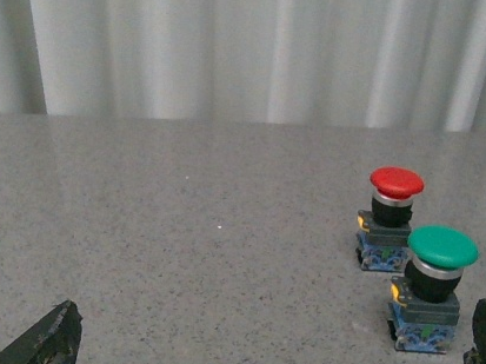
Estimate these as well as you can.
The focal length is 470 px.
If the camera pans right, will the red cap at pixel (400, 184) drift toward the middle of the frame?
yes

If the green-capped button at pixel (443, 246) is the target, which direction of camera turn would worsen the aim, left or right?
left

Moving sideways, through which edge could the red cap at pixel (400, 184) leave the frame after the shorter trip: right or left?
right

